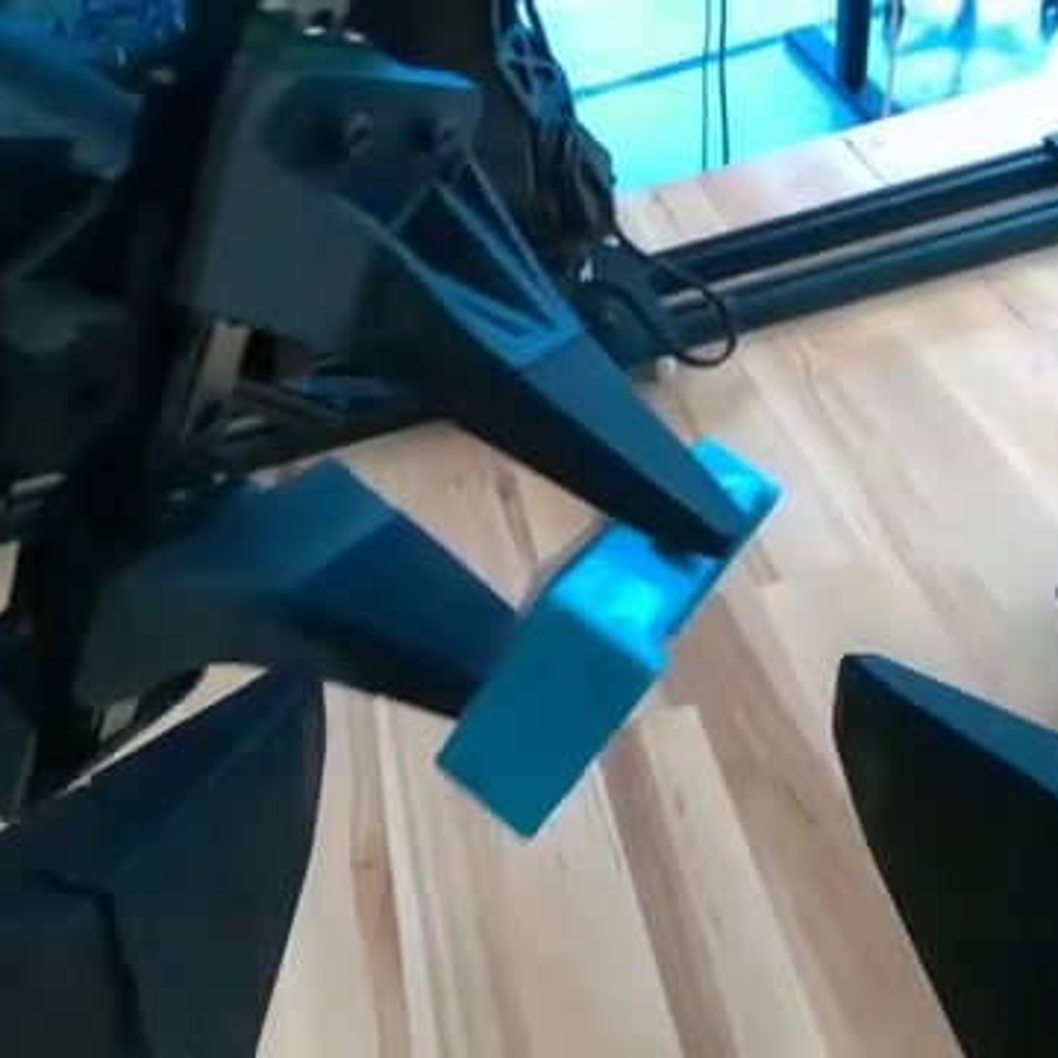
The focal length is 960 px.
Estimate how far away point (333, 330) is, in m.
0.12
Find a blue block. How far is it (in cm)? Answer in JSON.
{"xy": [601, 636], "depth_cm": 10.8}
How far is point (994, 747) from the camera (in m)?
0.08
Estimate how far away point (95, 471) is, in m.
0.14
